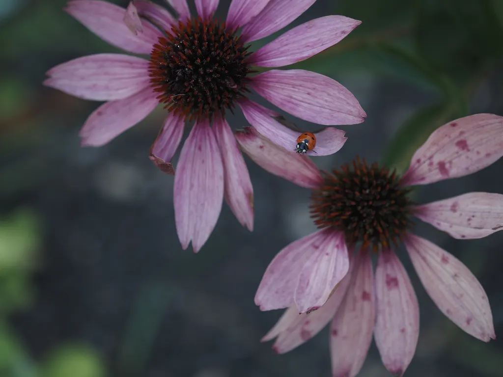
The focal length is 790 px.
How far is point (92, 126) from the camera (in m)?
0.215
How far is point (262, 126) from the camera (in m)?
0.202
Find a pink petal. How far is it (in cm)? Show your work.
Position in the image: (198, 187)
Endpoints: (194, 251), (203, 121)
Span in the image = √((203 - 194)² + (251 - 121)²) = 130 px
Real span ≈ 3.5 cm
Distance = focal length · real span / span in the image = 790 · 3.5 / 130 = 21.3 cm
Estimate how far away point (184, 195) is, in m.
0.211
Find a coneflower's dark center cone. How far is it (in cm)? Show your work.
Position in the image: (200, 68)
Endpoints: (165, 106), (234, 31)
Span in the image = √((234 - 165)² + (106 - 31)²) = 102 px
Real span ≈ 2.7 cm
Distance = focal length · real span / span in the image = 790 · 2.7 / 102 = 20.9 cm
